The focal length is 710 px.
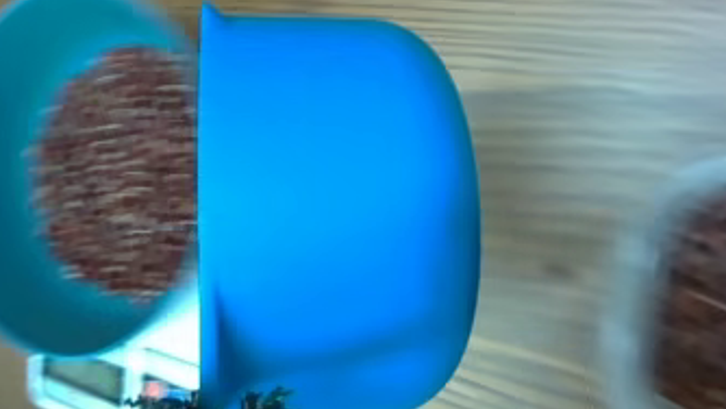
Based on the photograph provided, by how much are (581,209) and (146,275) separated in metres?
0.20

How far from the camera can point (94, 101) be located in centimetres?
34.4

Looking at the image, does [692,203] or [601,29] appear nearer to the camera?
[692,203]

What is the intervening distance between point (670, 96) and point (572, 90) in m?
0.04

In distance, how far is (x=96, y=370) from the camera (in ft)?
1.27

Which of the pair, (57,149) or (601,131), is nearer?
(601,131)

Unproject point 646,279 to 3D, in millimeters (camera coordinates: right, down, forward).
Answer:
(97, 26, 271)

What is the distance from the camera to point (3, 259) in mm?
334

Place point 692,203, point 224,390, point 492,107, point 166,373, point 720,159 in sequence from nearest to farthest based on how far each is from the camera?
point 224,390 → point 692,203 → point 720,159 → point 492,107 → point 166,373

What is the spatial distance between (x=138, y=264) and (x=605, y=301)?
21.3 centimetres

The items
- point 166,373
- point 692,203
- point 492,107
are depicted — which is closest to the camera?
point 692,203

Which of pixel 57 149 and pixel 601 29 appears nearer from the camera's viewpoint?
pixel 601 29

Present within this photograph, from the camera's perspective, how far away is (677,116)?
1.040 ft

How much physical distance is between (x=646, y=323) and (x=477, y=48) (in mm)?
141

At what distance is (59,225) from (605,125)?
267 millimetres

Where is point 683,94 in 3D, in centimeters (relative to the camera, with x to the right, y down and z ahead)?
(12.9, -4.6, 31.7)

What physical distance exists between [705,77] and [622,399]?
13.9cm

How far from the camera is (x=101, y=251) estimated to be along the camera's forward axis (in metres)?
0.34

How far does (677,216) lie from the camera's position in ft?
0.85

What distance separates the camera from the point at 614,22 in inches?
12.76

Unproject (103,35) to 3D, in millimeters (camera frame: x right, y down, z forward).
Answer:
(-127, -83, 328)

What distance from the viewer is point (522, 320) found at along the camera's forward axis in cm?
33.5

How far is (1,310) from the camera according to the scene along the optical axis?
315mm
